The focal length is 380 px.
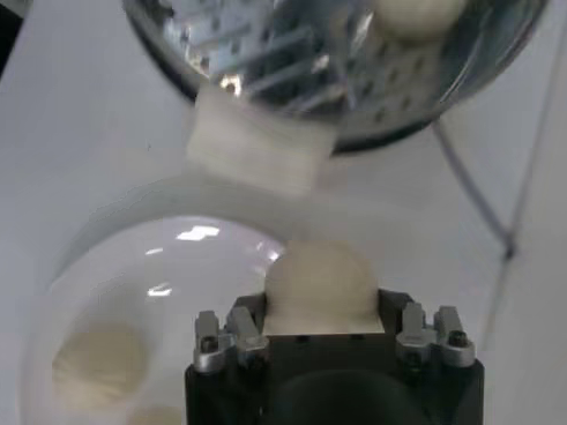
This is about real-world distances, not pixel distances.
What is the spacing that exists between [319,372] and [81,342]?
332 millimetres

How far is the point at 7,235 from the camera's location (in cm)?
40.4

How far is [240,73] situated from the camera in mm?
284

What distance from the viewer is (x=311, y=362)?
0.15m

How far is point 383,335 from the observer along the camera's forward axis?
0.16 metres

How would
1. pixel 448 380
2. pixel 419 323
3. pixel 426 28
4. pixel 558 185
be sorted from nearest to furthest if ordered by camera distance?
pixel 448 380
pixel 419 323
pixel 426 28
pixel 558 185

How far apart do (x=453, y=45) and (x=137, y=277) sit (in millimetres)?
359

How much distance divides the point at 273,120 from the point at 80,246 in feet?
0.95

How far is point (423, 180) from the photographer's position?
446 millimetres

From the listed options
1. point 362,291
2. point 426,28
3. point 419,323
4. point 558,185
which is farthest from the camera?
point 558,185

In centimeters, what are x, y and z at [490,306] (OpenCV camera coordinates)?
(25.2, 11.5, 44.1)

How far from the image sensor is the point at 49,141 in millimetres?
415

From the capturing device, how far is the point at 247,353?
0.482ft

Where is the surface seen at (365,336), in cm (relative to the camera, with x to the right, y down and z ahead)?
(3.6, 5.4, 16.2)

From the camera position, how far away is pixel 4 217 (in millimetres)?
405

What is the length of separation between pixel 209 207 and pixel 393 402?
0.33 meters

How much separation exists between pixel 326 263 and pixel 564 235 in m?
0.40

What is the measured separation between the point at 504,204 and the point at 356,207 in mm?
191

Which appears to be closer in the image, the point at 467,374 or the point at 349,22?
the point at 467,374

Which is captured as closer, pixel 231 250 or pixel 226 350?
pixel 226 350

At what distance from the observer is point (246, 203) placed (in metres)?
0.43

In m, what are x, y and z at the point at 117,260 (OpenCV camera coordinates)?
(-0.165, 0.048, 0.391)

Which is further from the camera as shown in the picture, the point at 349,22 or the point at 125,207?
the point at 125,207
